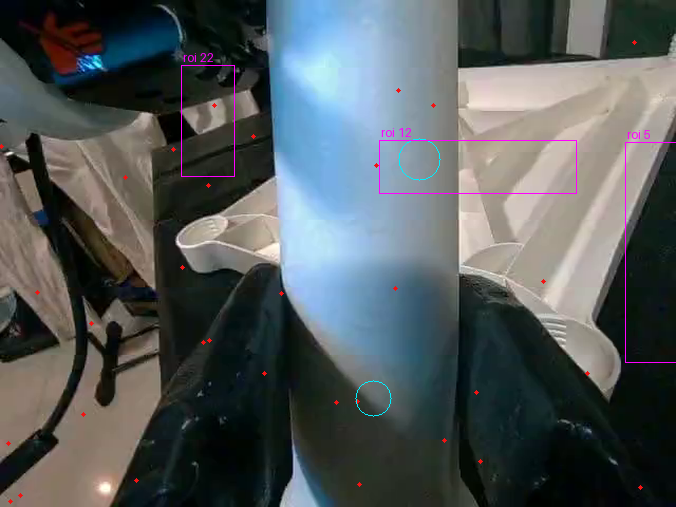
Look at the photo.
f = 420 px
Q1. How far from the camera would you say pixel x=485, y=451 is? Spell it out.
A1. Eight centimetres.

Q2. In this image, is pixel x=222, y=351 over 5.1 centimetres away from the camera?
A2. Yes.

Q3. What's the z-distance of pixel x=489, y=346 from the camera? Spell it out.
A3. Eight centimetres.

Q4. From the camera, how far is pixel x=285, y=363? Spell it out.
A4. Nine centimetres.

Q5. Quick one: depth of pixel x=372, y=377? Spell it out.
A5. Nine centimetres.

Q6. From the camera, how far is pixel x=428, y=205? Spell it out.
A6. Eight centimetres.

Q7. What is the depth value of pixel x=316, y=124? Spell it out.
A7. Eight centimetres.

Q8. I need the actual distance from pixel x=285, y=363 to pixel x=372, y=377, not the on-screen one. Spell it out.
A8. Two centimetres.

